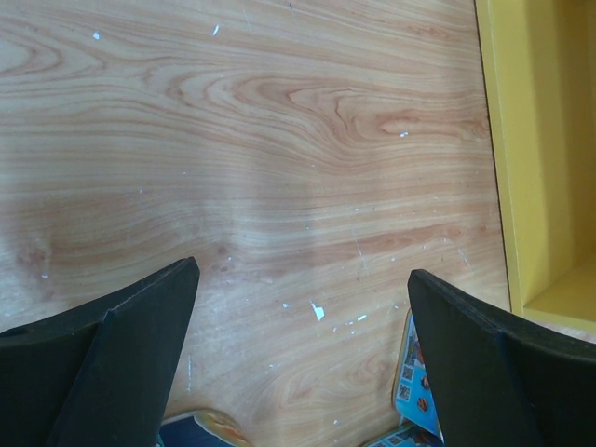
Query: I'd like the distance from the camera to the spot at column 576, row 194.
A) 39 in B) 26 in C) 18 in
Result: C) 18 in
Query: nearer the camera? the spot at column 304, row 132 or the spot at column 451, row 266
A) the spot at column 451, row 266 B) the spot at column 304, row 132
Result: B) the spot at column 304, row 132
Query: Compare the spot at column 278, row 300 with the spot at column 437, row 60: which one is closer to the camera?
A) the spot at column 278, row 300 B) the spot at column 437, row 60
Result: A) the spot at column 278, row 300
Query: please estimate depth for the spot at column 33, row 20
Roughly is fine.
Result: 6 in
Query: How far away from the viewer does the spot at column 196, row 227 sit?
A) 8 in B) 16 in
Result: A) 8 in
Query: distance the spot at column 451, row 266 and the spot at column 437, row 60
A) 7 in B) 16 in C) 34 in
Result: A) 7 in
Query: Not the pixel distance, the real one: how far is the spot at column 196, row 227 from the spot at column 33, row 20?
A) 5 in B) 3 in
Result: A) 5 in
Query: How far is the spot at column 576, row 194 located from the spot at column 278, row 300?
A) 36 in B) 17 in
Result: B) 17 in
